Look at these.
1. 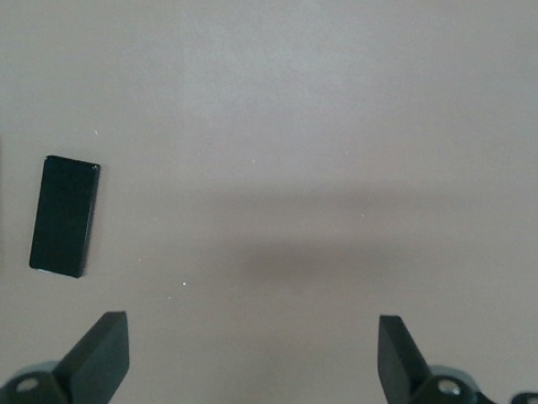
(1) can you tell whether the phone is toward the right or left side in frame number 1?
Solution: left
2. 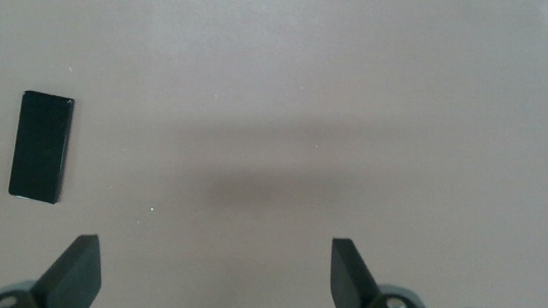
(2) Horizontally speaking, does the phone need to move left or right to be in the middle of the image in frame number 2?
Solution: right
